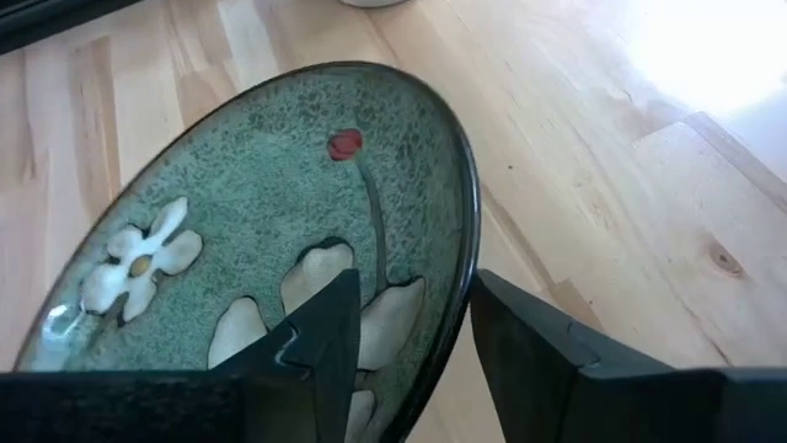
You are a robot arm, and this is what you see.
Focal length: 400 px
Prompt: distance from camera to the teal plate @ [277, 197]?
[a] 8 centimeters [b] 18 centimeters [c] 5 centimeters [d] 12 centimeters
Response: [b] 18 centimeters

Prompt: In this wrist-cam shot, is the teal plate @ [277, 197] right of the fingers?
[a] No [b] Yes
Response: [a] No

